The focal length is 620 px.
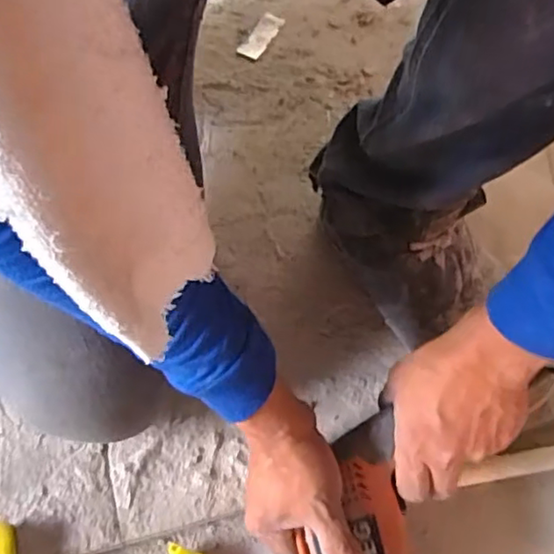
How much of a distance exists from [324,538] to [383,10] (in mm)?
661

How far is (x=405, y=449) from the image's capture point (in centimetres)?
42.2

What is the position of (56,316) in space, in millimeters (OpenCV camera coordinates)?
(-143, 30, 420)

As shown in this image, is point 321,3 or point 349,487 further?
point 321,3

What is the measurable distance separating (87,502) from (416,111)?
0.40 m

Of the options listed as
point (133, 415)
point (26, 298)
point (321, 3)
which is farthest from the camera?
point (321, 3)

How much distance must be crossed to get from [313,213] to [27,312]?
33.3 centimetres

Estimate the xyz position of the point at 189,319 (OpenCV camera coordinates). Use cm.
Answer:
(-5.3, 2.9, 38.3)

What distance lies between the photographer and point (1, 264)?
1.118 ft

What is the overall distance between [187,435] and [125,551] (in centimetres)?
10.8

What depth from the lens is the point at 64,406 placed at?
1.472ft

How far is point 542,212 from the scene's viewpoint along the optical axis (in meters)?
0.66

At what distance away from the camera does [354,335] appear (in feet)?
1.93

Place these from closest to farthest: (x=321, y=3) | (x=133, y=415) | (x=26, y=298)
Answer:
(x=26, y=298) → (x=133, y=415) → (x=321, y=3)

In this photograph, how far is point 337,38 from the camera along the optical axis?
0.81 metres

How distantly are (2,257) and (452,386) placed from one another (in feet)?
0.94

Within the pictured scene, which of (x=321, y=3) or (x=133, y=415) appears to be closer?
(x=133, y=415)

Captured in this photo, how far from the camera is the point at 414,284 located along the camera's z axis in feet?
1.73

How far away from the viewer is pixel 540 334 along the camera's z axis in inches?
14.10

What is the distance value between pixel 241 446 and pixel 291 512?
121mm

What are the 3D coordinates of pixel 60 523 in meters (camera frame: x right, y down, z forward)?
(-0.178, 0.205, 0.500)

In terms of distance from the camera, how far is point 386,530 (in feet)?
1.41
